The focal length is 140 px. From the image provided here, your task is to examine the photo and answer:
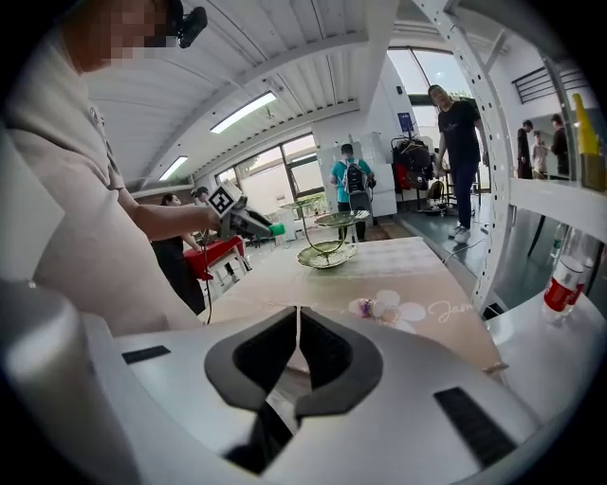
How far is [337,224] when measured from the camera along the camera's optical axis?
462 mm

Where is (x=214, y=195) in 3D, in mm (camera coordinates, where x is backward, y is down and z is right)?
(-317, -106, -213)

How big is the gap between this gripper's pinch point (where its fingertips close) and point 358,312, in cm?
28.5

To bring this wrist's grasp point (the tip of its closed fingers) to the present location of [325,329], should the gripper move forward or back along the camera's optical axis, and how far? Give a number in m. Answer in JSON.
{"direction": "back", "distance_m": 0.032}

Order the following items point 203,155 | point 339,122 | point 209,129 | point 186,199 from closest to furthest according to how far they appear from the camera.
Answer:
point 209,129 → point 339,122 → point 203,155 → point 186,199

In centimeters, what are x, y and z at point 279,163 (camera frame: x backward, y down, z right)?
(-365.6, -206.1, -60.0)

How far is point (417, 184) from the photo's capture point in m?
2.125

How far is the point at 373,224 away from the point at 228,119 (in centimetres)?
332.7

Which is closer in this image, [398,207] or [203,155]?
[398,207]

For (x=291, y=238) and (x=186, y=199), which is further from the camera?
(x=186, y=199)

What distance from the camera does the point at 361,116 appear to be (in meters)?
2.450

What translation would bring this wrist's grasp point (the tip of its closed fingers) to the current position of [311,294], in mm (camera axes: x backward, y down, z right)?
(-321, 121, 39)

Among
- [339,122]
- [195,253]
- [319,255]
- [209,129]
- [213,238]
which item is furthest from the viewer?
[339,122]

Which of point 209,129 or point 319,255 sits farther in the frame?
point 209,129

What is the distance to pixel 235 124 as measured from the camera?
8.042 feet

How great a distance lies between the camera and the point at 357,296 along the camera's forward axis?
36.3 cm

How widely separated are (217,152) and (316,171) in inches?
113.25

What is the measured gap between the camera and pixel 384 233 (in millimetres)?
2247

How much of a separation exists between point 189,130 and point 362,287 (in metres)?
3.223

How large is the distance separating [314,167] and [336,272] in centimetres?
355.8

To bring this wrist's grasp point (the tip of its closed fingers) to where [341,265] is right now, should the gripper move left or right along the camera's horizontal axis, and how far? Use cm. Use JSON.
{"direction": "right", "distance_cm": 16.4}

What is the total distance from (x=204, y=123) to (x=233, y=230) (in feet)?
10.213

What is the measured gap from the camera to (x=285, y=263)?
0.684 metres

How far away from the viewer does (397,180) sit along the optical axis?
2.514 meters

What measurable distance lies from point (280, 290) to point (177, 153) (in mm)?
4124

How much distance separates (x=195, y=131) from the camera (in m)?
2.045

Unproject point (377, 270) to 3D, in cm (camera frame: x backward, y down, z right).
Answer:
(-44.4, 10.8, 25.8)
